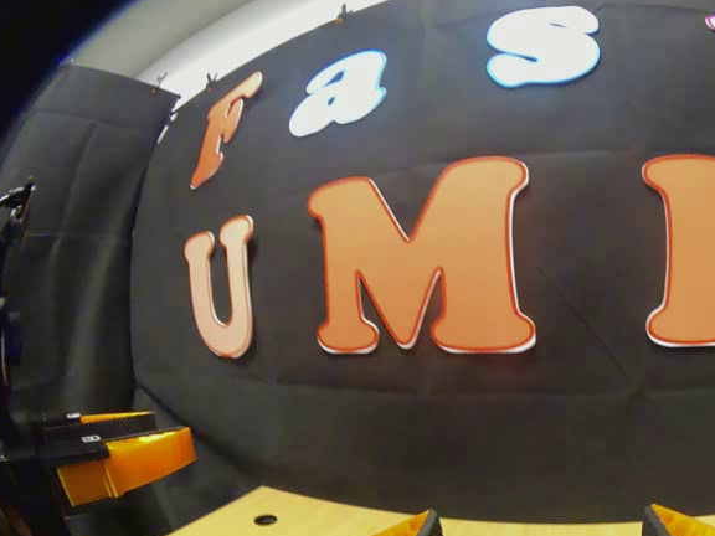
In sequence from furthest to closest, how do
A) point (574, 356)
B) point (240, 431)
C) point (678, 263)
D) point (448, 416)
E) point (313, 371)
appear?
point (240, 431)
point (313, 371)
point (448, 416)
point (574, 356)
point (678, 263)

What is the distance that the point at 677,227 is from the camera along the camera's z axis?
0.38 meters

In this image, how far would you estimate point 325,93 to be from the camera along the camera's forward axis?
0.69 meters

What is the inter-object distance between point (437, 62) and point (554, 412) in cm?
65.3

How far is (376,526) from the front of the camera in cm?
60.1

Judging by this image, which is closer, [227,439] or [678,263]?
[678,263]

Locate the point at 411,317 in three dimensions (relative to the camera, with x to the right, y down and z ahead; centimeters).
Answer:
(7.8, 8.0, 57.0)

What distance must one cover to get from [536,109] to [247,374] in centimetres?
72.1

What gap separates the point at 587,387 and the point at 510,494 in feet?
0.86

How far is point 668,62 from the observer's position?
386 millimetres

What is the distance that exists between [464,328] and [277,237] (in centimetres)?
37.6

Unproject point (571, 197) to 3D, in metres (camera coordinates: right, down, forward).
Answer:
(0.260, -0.112, 0.453)

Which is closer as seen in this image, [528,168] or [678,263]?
[678,263]

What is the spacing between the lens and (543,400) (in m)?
0.48

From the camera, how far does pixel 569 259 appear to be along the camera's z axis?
0.46 m

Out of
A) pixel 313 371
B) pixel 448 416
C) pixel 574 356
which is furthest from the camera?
pixel 313 371

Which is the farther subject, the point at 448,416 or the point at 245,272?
the point at 245,272

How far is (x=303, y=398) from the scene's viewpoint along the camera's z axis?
2.298 ft

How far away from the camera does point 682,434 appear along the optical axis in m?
0.38

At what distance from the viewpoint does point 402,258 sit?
57.4cm

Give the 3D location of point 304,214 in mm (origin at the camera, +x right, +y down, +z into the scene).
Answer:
(-94, -103, 672)

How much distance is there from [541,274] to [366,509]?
2.037ft

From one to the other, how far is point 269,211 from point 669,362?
700 millimetres
